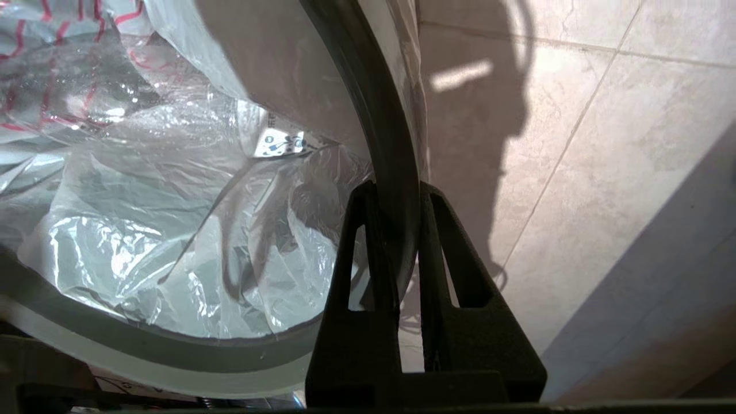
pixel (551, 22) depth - 374 mm.
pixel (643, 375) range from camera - 801 mm.
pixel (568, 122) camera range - 443 mm.
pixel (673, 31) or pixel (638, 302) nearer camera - Pixel (673, 31).
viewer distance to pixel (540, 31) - 380 mm.
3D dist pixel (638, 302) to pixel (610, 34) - 498 mm.
